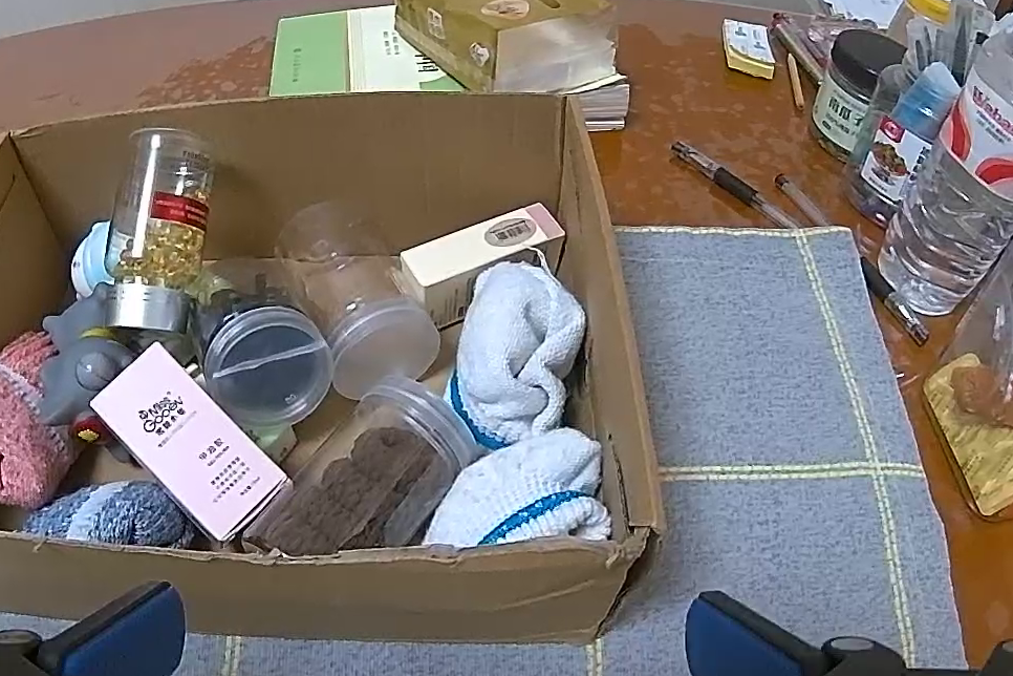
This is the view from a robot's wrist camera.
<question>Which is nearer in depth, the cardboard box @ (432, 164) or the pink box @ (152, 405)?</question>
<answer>pink box</answer>
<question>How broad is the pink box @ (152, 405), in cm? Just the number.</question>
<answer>3.7</answer>
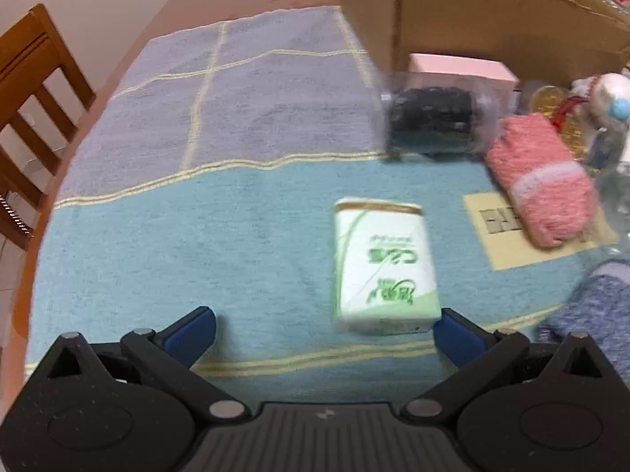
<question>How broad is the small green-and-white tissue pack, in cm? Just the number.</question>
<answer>4.4</answer>
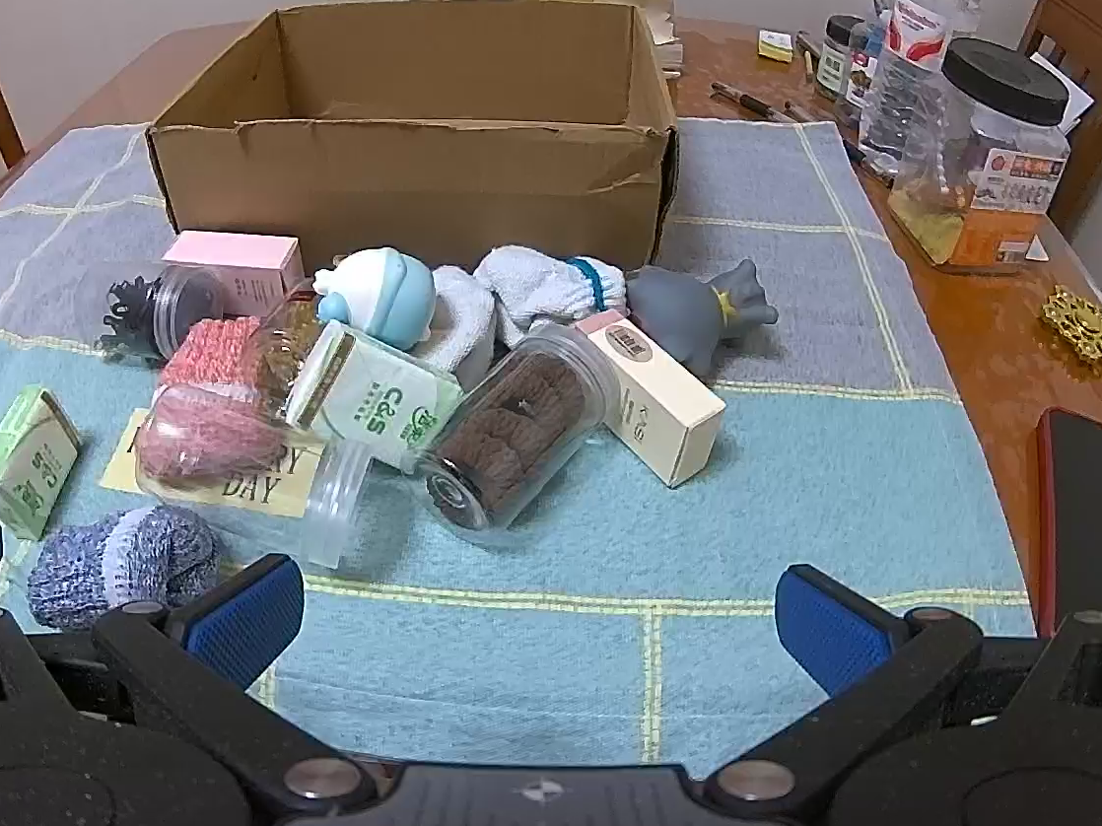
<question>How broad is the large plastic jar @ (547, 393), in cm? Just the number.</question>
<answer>5.0</answer>
